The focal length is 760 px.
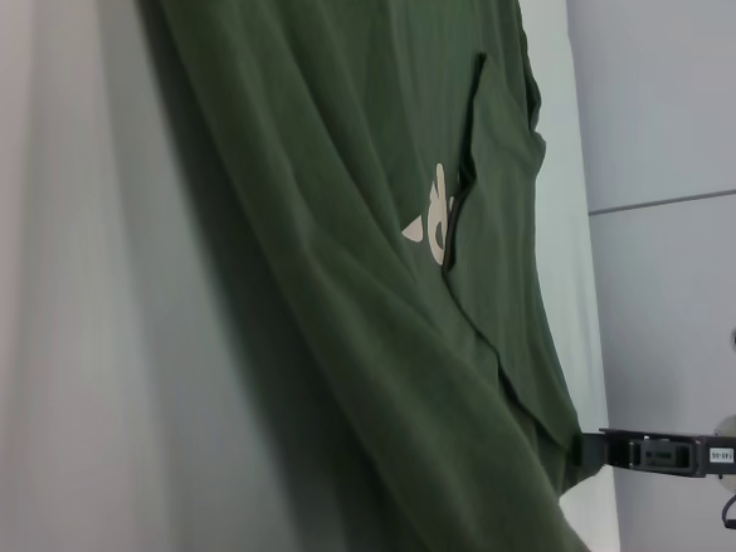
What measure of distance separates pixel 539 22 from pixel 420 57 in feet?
1.286

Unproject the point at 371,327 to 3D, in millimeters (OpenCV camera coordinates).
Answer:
(1, 16, 232)

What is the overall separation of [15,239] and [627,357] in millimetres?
818

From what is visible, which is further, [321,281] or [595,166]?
[595,166]

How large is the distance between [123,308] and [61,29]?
0.059 meters

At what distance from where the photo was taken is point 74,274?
0.503 feet

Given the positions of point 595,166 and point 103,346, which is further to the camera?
point 595,166

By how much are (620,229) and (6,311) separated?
0.833 meters

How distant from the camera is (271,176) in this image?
0.204 meters

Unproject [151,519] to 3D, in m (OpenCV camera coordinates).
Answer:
(-0.046, 0.053, 0.165)

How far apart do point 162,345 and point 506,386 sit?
0.942 feet

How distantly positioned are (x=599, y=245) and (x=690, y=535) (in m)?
0.330

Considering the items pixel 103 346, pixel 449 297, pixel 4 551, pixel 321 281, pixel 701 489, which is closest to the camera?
pixel 4 551

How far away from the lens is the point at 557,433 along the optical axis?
47.7 cm

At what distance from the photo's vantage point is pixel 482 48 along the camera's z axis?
0.469 m

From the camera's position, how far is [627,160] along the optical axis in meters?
0.895

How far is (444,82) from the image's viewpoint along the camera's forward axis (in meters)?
0.394

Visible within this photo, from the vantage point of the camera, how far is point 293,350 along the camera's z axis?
0.739 feet

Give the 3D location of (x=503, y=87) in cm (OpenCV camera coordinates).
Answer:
(8.5, -11.8, 48.6)

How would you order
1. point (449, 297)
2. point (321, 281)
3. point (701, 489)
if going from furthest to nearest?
point (701, 489) > point (449, 297) > point (321, 281)

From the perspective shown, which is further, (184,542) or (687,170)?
(687,170)

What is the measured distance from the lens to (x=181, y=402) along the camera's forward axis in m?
0.178

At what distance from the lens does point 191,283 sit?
0.186 m
